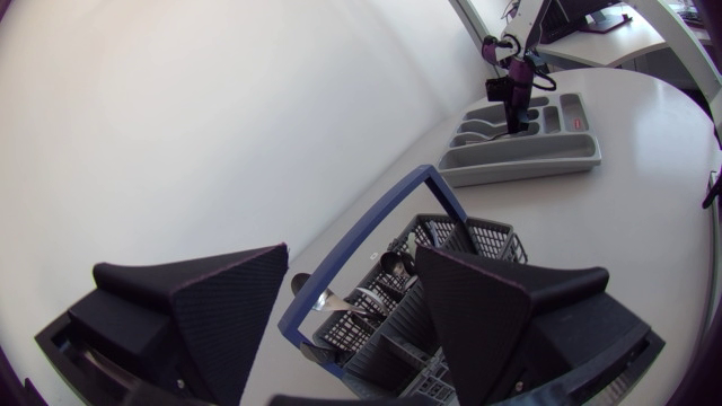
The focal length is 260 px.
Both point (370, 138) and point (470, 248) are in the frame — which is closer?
point (470, 248)

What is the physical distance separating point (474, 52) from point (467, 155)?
0.81m

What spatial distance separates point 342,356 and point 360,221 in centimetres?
14.3

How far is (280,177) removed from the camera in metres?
0.71

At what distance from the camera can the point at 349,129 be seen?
0.79 meters

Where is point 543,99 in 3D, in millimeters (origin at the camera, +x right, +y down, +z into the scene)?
(469, -205, 467)

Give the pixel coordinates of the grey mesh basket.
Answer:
(480, 239)

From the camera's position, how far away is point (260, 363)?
1.396ft

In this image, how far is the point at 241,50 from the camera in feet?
2.06

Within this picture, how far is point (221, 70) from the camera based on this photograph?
2.007 ft

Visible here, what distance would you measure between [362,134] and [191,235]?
60.8 centimetres

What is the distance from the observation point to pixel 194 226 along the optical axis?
61.9cm

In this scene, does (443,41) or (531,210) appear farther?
(443,41)

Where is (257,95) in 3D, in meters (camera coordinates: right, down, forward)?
(-0.263, -0.252, 0.663)

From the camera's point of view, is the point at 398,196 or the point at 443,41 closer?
the point at 398,196

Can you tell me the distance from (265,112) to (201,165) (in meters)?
0.23

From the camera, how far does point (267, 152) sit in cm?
69.3

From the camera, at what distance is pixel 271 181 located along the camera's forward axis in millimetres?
703
